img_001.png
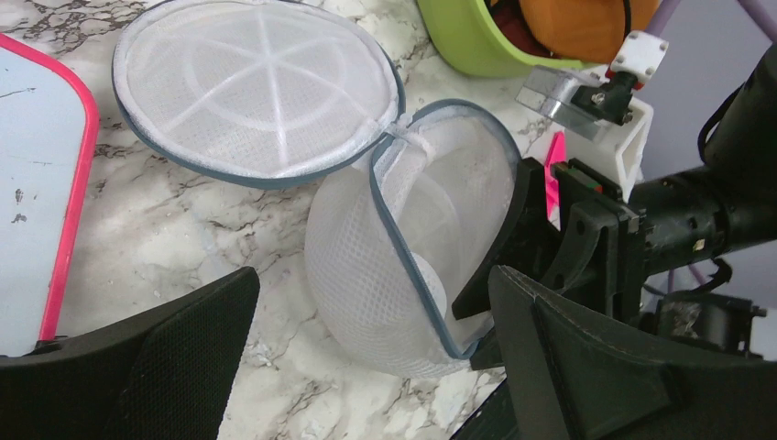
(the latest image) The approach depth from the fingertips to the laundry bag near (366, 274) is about 3.4 centimetres.
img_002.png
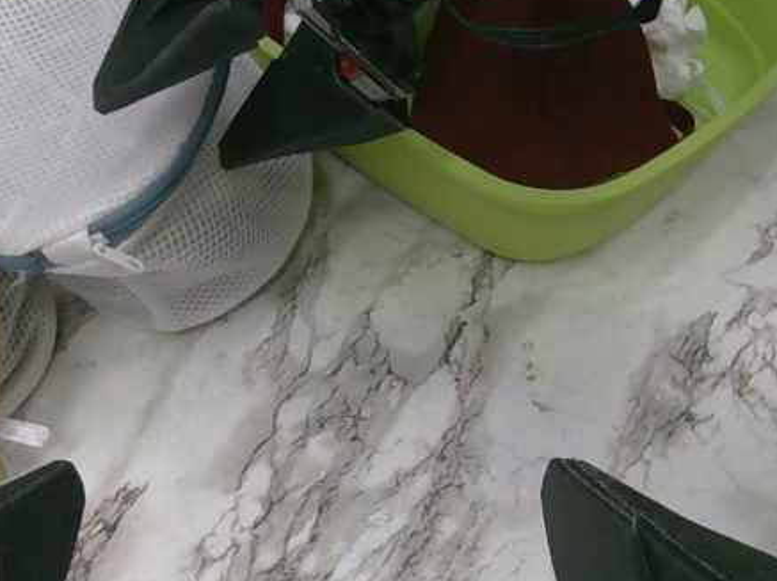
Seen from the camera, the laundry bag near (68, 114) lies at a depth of 35.2 centimetres.
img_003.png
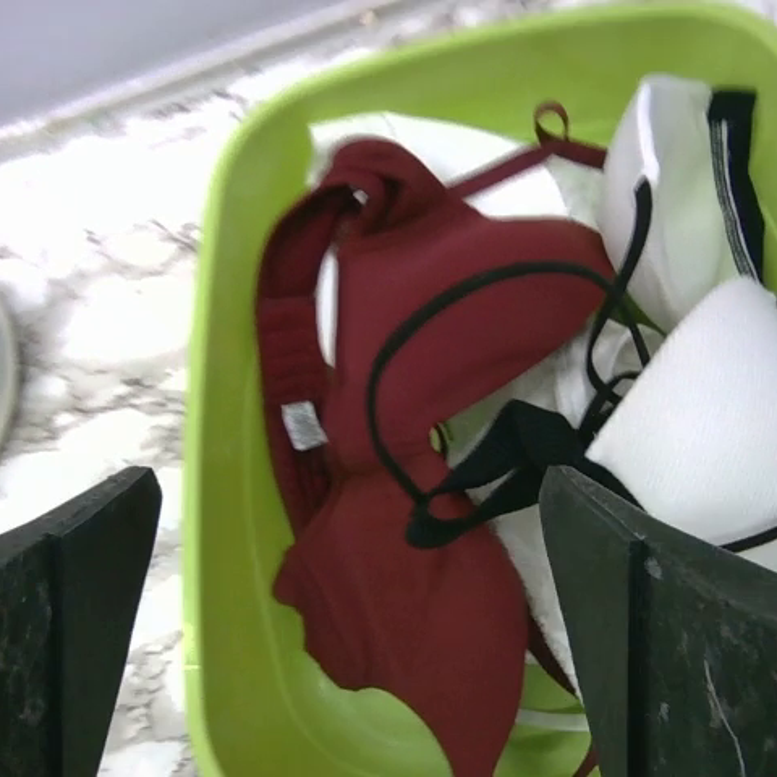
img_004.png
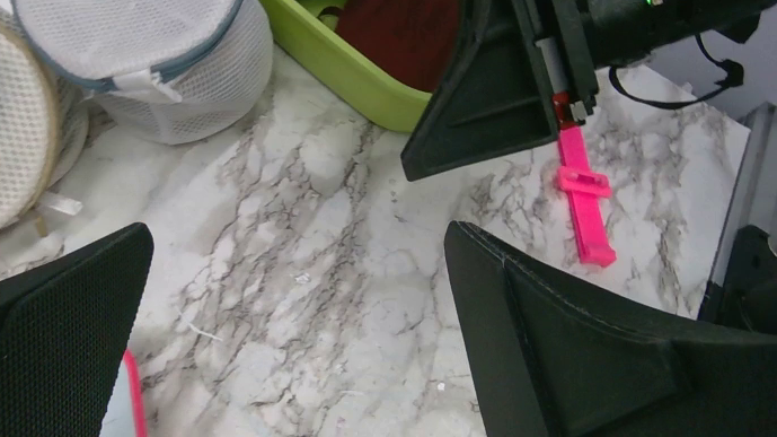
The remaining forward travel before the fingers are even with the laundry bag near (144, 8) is 20.7 centimetres.
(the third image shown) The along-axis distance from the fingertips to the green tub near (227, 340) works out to 15.6 centimetres.
